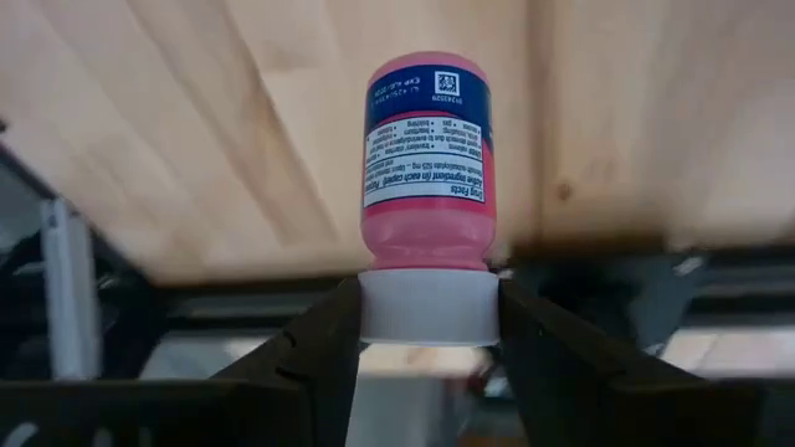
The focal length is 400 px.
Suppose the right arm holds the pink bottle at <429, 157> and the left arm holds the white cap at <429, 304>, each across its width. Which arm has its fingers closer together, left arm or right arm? Left arm.
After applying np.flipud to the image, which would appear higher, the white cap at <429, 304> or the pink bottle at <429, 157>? The white cap.
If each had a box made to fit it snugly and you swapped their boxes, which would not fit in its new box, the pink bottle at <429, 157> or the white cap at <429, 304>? The pink bottle.
